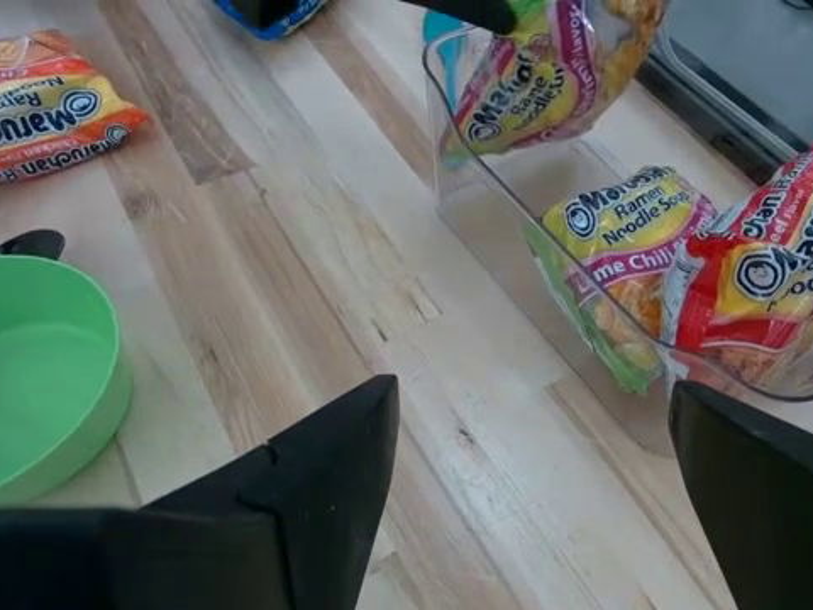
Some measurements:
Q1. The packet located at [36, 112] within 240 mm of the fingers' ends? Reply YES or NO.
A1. NO

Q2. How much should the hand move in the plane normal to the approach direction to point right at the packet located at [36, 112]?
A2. left: 287 mm; up: 51 mm

